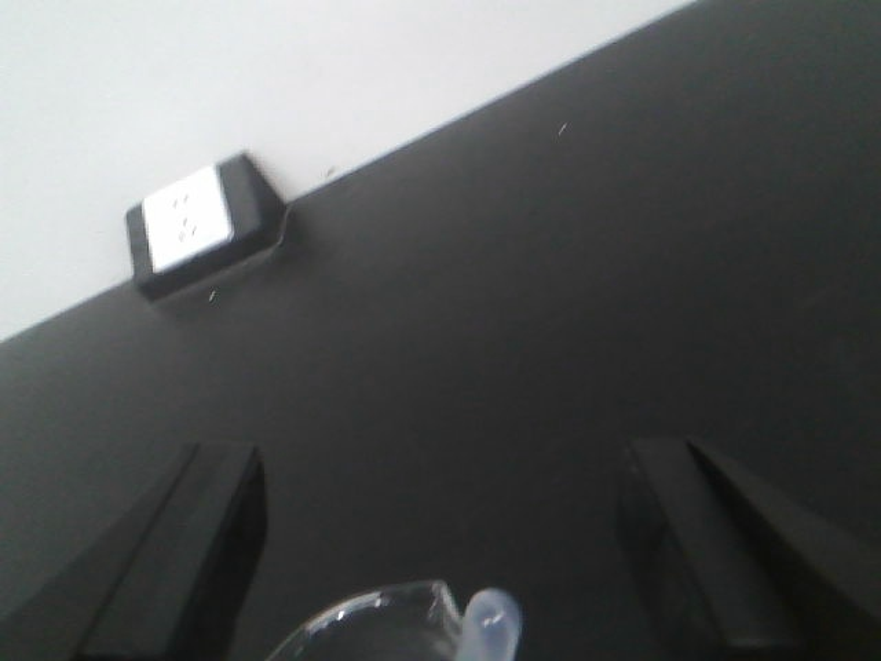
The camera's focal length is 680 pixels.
### Does the socket near (218, 214) fit in 9 cm of space side to side? Reply YES or NO.
NO.

### how far away is the socket near (218, 214) from the camera in this shot
Measure in cm.
63.0 cm.

